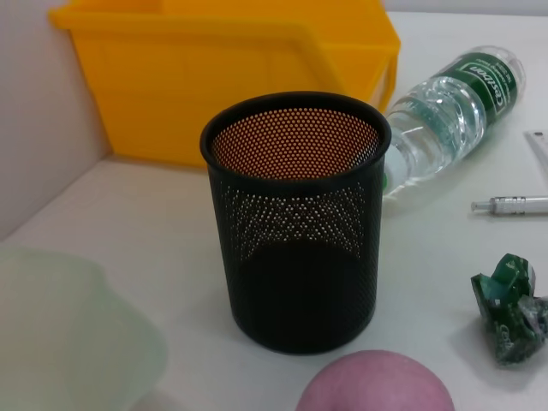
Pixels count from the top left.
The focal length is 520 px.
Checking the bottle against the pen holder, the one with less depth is the pen holder.
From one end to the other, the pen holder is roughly 12.3cm.
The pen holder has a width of 7.3cm.
